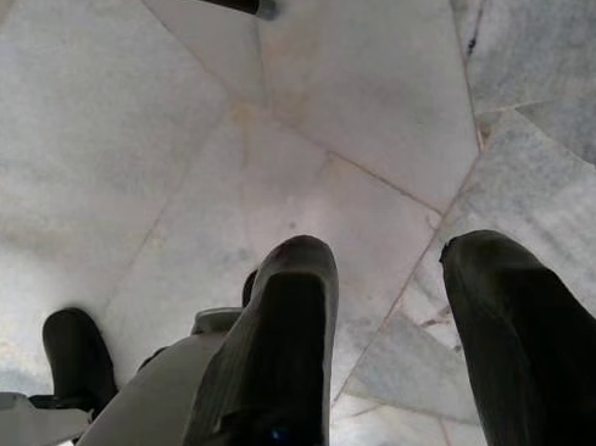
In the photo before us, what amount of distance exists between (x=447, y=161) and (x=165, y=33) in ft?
1.335

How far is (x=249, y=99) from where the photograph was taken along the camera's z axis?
64.1cm

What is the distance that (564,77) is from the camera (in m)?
0.613

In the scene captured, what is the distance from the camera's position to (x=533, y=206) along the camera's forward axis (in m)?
0.618

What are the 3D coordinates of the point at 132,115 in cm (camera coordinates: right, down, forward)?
(-21.8, -14.3, 65.3)

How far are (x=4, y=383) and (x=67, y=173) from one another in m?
0.288

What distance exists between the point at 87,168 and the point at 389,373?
0.477 m

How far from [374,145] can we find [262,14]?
0.227 m

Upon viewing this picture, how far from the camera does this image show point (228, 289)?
64.8 centimetres

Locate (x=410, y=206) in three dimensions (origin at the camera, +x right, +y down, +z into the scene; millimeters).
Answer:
(145, -22, 629)

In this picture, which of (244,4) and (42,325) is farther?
(42,325)

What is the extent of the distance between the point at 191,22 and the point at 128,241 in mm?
300

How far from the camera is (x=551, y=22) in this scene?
613 mm

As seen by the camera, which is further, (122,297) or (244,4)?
(122,297)

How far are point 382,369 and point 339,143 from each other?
0.298m

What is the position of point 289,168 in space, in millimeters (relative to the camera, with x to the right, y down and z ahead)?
(-11, -71, 640)

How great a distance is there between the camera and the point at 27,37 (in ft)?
2.163

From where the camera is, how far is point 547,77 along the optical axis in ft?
2.015

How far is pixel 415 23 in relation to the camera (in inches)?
24.56

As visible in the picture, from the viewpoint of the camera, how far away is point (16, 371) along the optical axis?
0.669 metres
